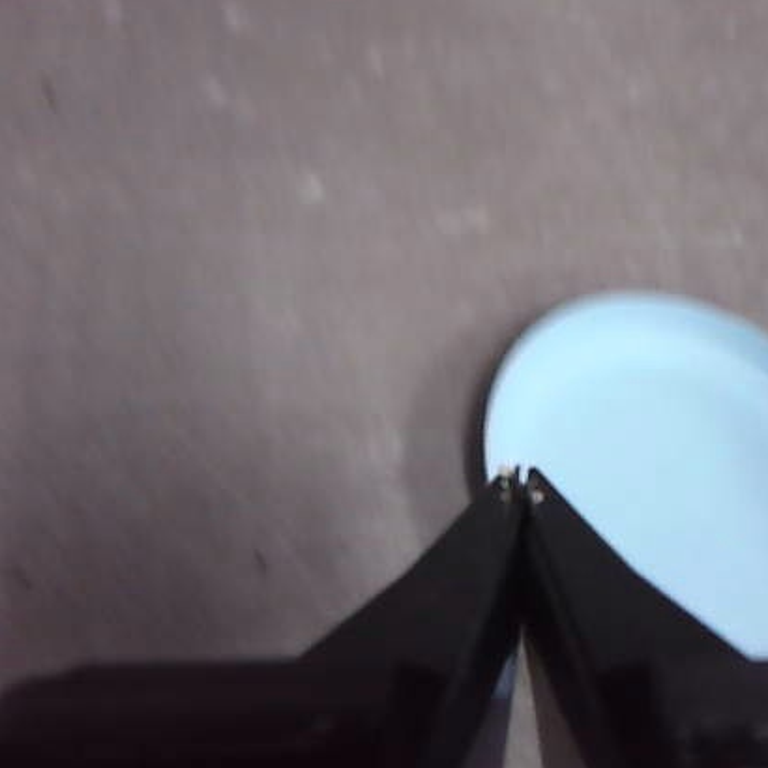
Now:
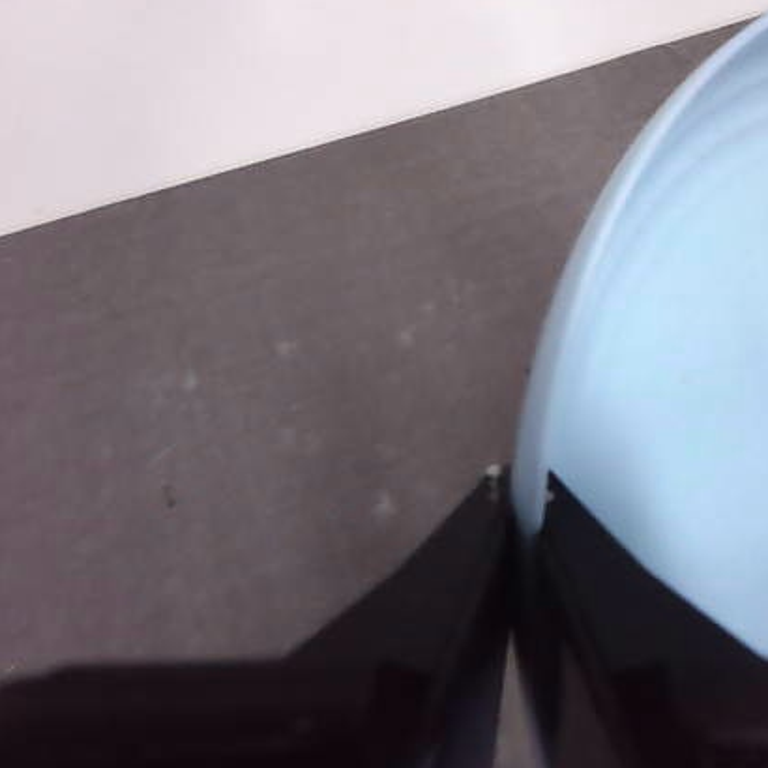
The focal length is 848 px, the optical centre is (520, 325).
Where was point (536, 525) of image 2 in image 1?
on the gripper
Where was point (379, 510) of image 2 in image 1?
[310, 190]
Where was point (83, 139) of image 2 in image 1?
out of view
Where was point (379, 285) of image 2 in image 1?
[358, 0]
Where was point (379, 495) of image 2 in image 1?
[313, 177]
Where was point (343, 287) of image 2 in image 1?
out of view
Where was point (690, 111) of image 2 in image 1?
moved
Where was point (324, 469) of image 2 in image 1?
[254, 132]
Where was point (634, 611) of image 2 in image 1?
on the gripper
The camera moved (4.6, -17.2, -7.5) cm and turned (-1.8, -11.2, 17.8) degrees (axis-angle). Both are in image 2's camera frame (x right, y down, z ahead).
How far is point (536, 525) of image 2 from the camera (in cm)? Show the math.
In image 1: it moves with the camera, so can't triangulate
Depth ~ 11.2 cm
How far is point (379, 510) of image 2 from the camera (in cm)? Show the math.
In image 1: (310, 190)
Lens distortion: small
Corrected for the turn = (310, 190) rotated by (1.8, 11.2, -17.8) degrees = (443, 211)
Parallax in y = 211 - 510 = -299 px
Pixels from centre = 211 - 325 = -114 px
Depth = (focal length * move down - pixels from centre * move ahead) / parallax = (848 * (-17.2) - (-114) * (-7.5)) / (-299) = (-14585.6 - 855) / (-299) = -15440.6 / (-299) = 51.6 cm
